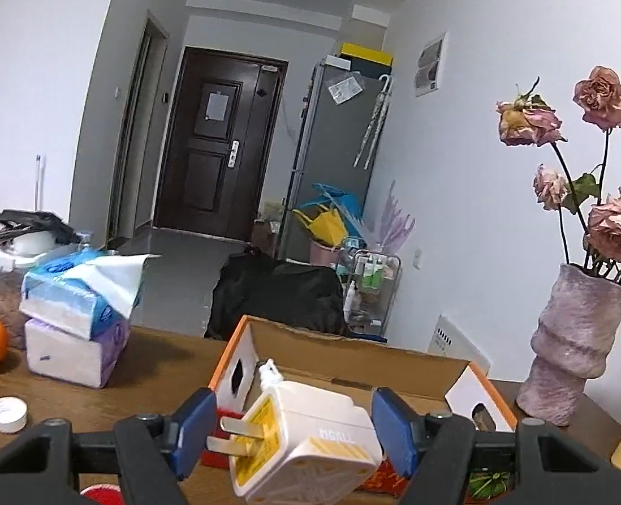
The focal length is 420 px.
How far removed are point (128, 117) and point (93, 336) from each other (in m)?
3.60

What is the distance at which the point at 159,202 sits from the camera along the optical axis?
4.71 metres

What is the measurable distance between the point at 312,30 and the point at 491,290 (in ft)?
13.57

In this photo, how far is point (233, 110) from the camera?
4.61 meters

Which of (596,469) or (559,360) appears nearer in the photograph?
(596,469)

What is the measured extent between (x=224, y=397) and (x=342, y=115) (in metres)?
2.89

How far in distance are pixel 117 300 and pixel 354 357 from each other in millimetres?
324

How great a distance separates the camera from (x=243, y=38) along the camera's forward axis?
4383 mm

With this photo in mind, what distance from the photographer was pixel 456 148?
5.842 ft

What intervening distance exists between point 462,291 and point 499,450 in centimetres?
151.7

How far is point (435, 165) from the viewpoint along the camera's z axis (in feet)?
6.54

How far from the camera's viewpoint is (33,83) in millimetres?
2224

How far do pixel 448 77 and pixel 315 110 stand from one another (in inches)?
48.61

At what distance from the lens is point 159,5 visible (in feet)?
10.55

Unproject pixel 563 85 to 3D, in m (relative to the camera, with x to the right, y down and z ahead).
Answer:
(0.772, -0.529, 1.057)

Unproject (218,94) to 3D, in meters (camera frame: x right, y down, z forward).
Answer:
(-1.029, -1.823, 4.538)

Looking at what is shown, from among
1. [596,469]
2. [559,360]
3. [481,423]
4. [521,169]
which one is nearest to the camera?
[596,469]

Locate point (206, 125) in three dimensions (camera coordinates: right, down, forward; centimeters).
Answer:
(-116.8, -146.7, 459.9)

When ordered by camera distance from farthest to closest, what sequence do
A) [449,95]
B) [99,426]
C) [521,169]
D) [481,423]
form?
[449,95] → [521,169] → [481,423] → [99,426]

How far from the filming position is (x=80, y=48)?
2.24 meters

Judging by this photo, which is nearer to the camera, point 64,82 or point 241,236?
point 64,82

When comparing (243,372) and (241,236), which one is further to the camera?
(241,236)

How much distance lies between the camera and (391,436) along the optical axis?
0.12m
